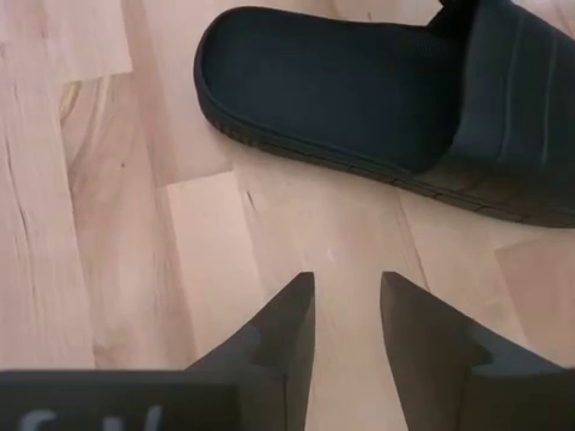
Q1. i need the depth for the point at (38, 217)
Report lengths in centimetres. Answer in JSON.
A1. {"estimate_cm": 22.5}

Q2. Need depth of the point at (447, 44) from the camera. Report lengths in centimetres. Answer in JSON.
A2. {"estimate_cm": 21.4}

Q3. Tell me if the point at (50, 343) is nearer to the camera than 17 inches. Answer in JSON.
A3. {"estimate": true}

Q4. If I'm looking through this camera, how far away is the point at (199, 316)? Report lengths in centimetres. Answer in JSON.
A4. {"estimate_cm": 21.2}

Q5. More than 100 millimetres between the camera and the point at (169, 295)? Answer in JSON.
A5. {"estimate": true}

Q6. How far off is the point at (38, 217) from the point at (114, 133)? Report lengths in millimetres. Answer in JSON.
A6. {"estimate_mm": 62}

